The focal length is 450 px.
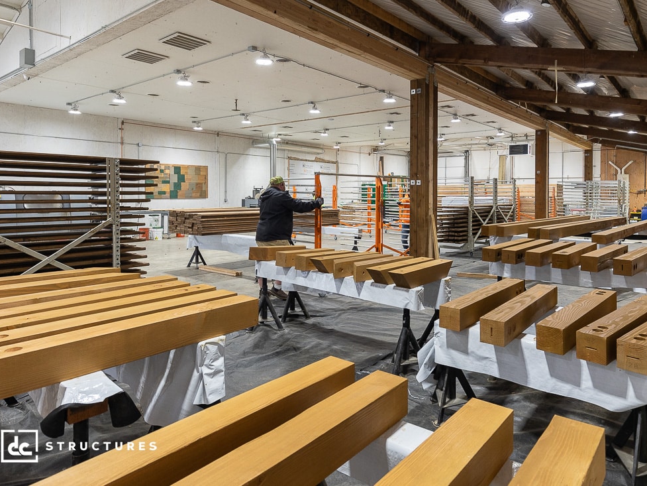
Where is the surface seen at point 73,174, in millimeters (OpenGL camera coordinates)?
(-2358, 643, -4355)

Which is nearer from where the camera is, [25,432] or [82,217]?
[25,432]

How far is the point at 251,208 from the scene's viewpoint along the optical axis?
10790 millimetres

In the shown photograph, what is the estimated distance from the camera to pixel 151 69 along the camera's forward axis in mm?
9112

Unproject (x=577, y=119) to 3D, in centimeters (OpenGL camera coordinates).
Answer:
(672, 325, -1175)

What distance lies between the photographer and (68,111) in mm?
13499

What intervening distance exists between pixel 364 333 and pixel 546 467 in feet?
13.8

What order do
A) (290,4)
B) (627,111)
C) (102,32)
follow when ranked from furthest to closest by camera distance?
(627,111) > (102,32) > (290,4)

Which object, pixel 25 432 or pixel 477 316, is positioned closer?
pixel 477 316

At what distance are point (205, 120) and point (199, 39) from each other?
783 centimetres

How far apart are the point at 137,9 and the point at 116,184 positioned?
279cm

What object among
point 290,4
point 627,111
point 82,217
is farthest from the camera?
point 627,111

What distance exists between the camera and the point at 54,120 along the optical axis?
13.4m

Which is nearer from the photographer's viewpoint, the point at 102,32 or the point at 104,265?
the point at 104,265

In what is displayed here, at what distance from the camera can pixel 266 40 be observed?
7512 mm

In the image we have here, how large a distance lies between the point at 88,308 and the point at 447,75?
818 cm

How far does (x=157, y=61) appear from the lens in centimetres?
857

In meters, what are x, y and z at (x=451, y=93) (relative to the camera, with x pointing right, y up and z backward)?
(2.63, 3.06, -9.19)

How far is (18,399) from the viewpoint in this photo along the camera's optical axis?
3525mm

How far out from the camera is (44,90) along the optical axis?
10.8 m

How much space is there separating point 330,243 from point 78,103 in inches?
316

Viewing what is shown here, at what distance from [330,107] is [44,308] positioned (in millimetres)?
11590

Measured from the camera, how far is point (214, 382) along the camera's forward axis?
1970mm
